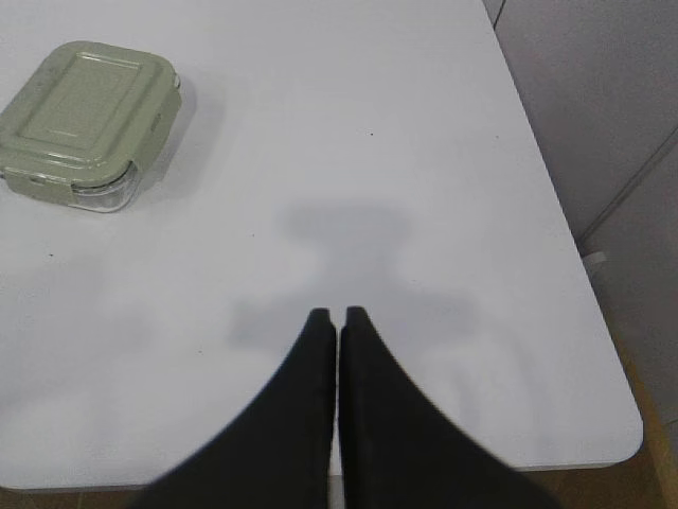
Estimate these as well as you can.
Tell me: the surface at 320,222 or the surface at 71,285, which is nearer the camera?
It's the surface at 71,285.
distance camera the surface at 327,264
Its depth is about 39.3 centimetres.
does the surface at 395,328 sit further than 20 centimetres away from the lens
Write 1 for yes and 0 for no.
1
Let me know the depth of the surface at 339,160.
I'd estimate 45.5 centimetres.
